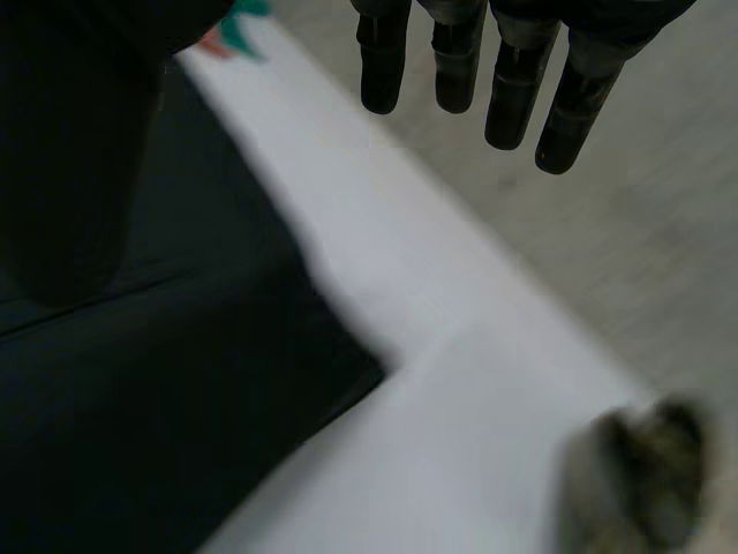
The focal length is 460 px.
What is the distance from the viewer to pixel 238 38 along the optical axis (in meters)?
0.591

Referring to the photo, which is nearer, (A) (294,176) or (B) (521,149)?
(A) (294,176)

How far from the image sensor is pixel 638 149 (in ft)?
1.755

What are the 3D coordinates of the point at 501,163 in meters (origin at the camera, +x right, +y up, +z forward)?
(0.184, 0.149, 0.615)

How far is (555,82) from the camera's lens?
558mm

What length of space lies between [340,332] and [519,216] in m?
0.394

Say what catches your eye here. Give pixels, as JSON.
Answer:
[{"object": "garment", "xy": [151, 417]}]

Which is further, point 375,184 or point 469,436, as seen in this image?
point 375,184

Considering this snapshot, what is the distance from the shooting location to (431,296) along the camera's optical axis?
447 mm

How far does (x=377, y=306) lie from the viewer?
0.373 metres

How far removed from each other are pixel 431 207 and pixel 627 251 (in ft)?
0.835

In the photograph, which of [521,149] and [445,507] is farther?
[521,149]

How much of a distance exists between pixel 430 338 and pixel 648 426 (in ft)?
0.548

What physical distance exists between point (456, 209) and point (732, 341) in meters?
0.370

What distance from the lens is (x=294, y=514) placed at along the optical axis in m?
0.213

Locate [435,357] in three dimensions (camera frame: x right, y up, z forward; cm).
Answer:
(5.8, -6.9, 37.6)

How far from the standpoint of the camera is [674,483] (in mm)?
243

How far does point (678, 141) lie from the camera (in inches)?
20.26
